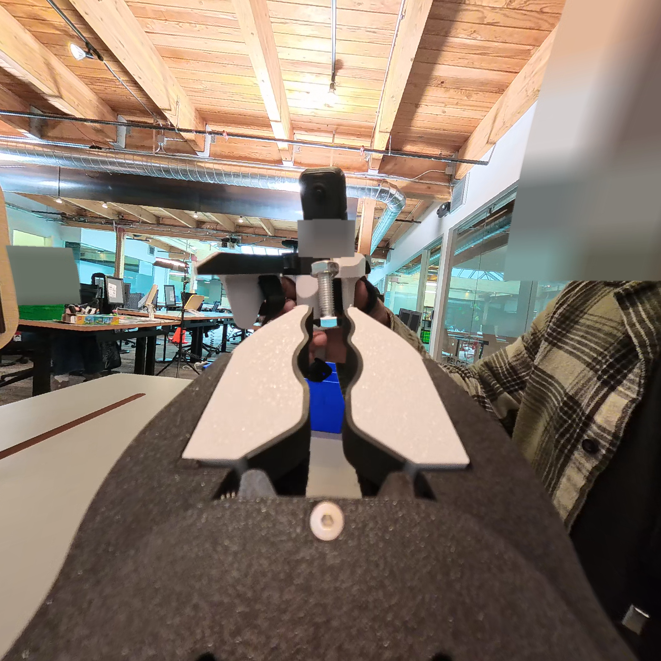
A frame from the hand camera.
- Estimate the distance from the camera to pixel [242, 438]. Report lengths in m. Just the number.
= 0.07
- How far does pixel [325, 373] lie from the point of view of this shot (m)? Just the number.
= 0.27
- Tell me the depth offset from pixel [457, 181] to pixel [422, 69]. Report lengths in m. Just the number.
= -1.25
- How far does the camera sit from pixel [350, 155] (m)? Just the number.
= 3.94
